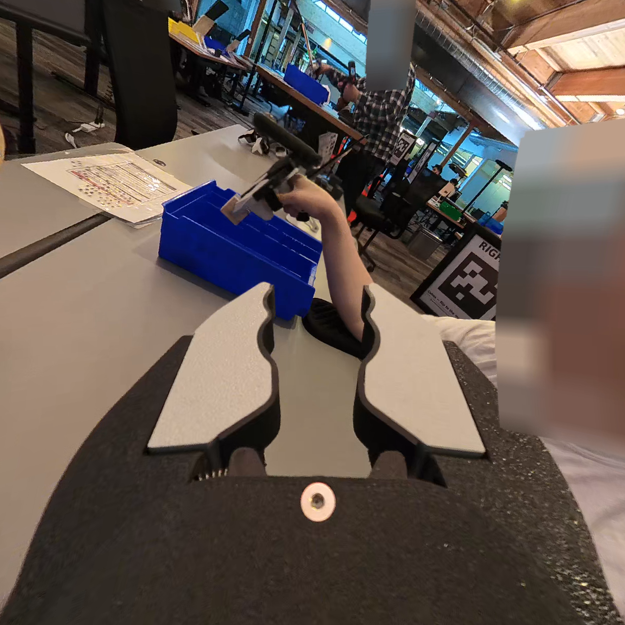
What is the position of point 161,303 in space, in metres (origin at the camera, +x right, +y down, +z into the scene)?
(-0.229, -0.014, 0.439)

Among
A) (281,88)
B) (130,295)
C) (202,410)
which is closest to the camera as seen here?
(202,410)

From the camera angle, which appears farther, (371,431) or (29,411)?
(29,411)

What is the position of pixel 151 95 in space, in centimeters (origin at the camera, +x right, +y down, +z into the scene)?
(-61.8, -83.9, 108.7)

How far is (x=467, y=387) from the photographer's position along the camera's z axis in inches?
2.99

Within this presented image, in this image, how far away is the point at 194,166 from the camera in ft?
3.08

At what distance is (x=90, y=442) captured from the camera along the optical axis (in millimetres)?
64

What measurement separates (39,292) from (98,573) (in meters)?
0.44

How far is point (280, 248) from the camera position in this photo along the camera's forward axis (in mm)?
675

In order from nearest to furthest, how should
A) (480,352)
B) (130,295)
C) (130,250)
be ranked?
(130,295)
(480,352)
(130,250)

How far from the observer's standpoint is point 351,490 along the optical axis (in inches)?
2.05

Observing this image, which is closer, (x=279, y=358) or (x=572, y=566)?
(x=572, y=566)

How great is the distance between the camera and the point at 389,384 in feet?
0.25

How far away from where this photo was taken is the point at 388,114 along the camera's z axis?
6.543 feet

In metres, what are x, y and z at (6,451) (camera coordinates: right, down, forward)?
(-0.256, 0.116, 0.251)

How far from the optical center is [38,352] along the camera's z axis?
313 mm

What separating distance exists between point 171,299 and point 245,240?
272mm

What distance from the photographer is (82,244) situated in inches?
17.44

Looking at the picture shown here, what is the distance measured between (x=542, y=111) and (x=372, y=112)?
4852 millimetres

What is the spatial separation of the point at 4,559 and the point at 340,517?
310 mm

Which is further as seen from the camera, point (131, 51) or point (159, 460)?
point (131, 51)

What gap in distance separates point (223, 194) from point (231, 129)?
122.4 centimetres

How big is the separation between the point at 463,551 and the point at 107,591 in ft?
0.17
